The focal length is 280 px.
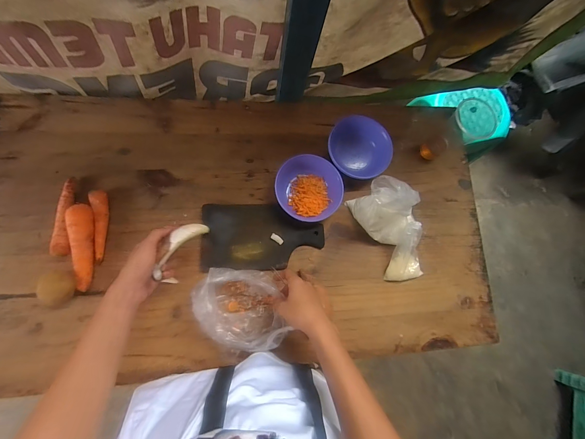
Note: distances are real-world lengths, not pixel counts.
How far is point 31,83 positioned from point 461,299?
3.649 feet

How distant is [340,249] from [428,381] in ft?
4.728

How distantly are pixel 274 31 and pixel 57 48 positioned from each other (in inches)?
16.27

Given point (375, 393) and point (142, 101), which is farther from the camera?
point (375, 393)

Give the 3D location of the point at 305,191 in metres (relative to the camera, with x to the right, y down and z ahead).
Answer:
(0.031, -0.064, 0.639)

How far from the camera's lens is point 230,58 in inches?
25.67

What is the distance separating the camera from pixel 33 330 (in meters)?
0.524

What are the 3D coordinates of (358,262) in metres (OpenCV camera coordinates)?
(0.153, 0.100, 0.646)

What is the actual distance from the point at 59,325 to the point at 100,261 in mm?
141

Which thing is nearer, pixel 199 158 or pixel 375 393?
pixel 199 158

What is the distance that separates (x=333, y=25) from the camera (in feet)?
1.864

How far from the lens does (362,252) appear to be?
655 mm

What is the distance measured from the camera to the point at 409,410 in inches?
59.98

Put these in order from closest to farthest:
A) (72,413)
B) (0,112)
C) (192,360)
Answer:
1. (72,413)
2. (192,360)
3. (0,112)

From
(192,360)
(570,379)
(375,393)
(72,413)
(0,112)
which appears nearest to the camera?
(72,413)

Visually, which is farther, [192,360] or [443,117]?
[443,117]

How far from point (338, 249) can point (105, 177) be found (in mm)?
539

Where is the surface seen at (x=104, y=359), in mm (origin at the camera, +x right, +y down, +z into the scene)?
(-241, 179, 355)

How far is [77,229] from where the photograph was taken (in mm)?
529

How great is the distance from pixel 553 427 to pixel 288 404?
100.33 inches

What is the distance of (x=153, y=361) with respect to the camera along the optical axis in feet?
1.765

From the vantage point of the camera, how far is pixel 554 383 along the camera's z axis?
1.851m

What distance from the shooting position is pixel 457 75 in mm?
940
